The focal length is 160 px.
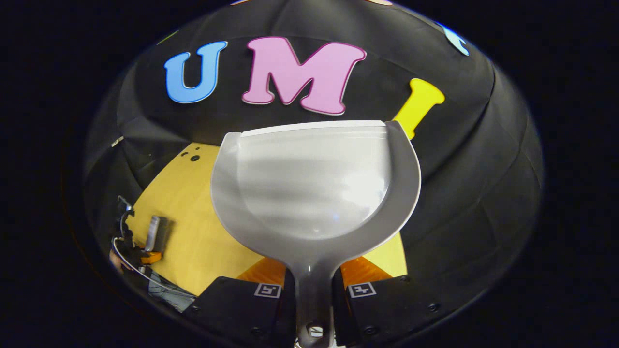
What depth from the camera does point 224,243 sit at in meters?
0.257

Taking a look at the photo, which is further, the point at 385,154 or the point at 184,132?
the point at 184,132

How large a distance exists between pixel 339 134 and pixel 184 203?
400mm

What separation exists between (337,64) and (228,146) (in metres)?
0.284

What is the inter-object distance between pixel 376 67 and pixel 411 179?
290 millimetres

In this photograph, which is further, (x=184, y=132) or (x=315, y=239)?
(x=184, y=132)

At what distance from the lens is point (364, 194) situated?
0.151 m

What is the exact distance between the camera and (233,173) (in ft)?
0.527

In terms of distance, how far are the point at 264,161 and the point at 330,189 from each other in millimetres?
81

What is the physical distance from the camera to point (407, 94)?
0.264 m

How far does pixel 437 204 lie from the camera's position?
1.507 ft

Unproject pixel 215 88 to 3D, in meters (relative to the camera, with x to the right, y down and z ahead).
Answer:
(-0.251, -0.270, 0.286)

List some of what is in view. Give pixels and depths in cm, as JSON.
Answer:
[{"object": "dustpan", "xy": [314, 188], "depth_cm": 15.9}]

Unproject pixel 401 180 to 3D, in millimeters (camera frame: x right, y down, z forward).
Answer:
(92, 3, 138)

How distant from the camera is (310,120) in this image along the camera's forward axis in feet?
1.219

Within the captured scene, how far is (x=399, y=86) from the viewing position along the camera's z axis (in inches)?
9.89

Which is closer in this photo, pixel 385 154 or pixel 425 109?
pixel 385 154

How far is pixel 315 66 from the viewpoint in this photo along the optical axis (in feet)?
0.811
